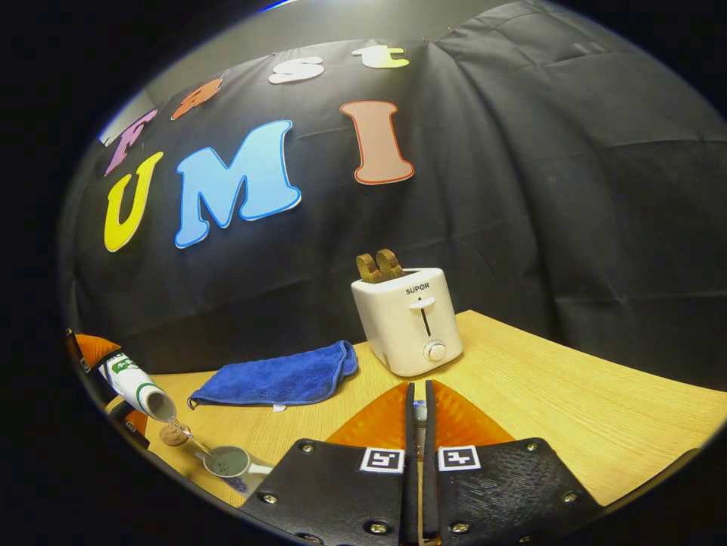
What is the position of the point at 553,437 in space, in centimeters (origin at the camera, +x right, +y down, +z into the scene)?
(14.1, 15.2, 10.4)

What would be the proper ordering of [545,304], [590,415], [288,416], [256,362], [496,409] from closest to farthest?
[590,415]
[496,409]
[288,416]
[545,304]
[256,362]

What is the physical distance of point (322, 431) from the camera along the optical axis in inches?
9.12

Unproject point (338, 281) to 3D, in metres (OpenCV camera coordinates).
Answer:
(-0.060, 0.023, 0.563)

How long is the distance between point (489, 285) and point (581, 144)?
44.8cm

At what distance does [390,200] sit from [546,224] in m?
0.38

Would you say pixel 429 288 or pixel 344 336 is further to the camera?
pixel 344 336

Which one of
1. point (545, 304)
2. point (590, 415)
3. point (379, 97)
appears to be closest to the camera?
point (590, 415)

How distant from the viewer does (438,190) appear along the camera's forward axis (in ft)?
1.99

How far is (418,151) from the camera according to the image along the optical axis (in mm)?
598

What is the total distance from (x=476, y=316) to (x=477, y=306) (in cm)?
9.7

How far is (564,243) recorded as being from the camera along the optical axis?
0.35 metres

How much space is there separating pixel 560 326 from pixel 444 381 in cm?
32.1

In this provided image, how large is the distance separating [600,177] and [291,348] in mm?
784

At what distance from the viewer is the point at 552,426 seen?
116 millimetres

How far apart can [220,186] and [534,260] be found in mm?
778

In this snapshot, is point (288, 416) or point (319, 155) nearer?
point (288, 416)

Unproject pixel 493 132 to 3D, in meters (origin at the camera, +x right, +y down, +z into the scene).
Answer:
(0.307, -0.420, 0.457)

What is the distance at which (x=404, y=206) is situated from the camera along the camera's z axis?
0.59 meters

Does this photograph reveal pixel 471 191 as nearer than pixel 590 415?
No

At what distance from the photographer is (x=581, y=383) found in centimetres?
14.5

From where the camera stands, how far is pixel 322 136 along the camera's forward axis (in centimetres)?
55.3

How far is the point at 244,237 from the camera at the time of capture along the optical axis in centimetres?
52.1
